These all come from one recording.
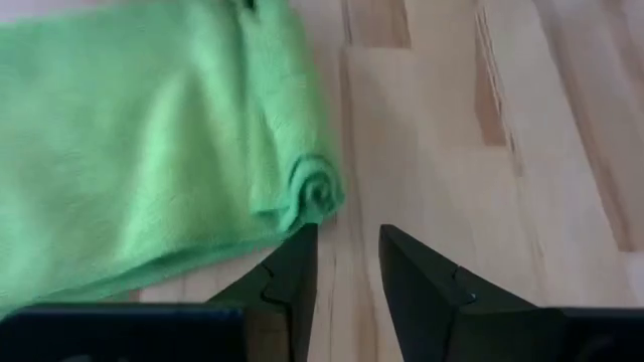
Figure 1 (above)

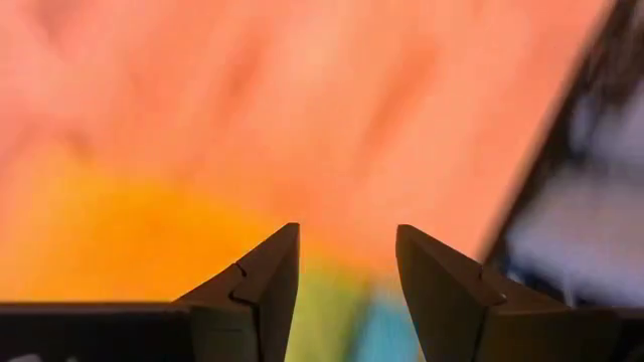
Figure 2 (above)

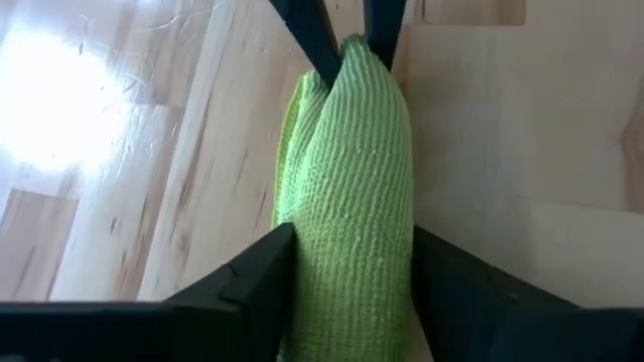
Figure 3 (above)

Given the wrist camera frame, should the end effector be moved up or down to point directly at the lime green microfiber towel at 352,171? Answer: Up
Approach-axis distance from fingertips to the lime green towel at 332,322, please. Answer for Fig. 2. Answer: 8.9 cm
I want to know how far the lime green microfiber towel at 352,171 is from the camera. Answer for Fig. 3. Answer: 9.0 cm
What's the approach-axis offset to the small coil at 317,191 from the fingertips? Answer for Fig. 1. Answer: 2.6 cm
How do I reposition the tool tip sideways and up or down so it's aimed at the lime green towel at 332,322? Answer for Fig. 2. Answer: 0.5 cm left, 11.7 cm down
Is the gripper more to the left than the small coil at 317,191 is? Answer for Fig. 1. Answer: No
